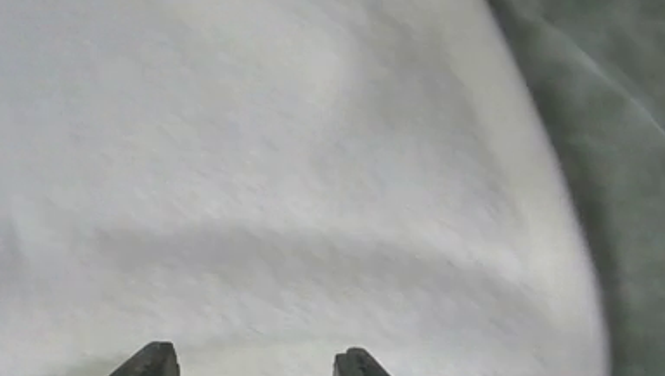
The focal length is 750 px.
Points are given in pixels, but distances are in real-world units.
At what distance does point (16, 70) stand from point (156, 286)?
8.8 centimetres

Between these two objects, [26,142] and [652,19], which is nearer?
[652,19]

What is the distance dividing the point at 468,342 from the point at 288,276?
5.4 centimetres

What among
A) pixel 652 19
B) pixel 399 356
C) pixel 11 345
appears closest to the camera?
pixel 652 19

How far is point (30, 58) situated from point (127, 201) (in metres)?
0.059

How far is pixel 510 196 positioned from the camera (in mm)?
191

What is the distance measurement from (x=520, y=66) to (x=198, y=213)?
10.1 cm

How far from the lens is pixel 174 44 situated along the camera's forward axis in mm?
225

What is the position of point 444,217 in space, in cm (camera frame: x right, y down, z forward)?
(2.9, 0.8, 19.8)

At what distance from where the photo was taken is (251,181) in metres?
0.219

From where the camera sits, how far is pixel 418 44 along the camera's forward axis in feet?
0.648

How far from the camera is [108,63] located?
0.772ft

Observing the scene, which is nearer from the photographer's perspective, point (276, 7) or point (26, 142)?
point (276, 7)

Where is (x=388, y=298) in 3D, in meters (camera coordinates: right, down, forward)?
(0.015, 0.030, 0.205)

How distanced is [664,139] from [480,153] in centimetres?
4.1

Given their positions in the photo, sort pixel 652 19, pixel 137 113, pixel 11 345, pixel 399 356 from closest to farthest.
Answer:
pixel 652 19 < pixel 399 356 < pixel 137 113 < pixel 11 345

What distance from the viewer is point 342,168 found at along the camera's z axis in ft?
0.681

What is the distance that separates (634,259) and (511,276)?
0.029 meters

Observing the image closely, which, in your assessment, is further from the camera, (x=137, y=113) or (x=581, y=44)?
(x=137, y=113)

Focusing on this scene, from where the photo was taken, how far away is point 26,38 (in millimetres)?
247

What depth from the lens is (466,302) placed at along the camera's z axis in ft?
0.646

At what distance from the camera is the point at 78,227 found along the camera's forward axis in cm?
24.6

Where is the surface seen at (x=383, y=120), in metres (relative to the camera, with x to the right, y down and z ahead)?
(0.013, -0.017, 0.202)
